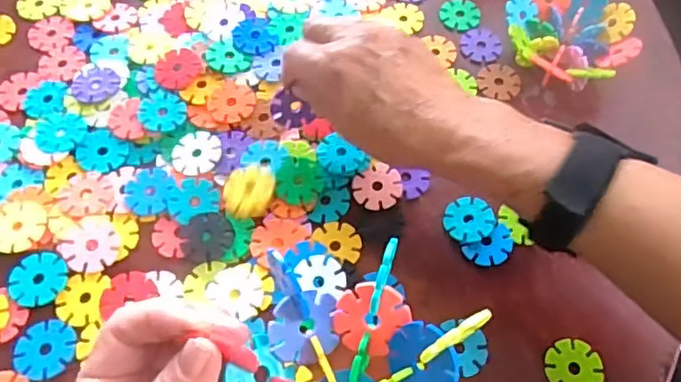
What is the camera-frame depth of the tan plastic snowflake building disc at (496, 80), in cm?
42.9
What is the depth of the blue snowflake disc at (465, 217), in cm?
36.9
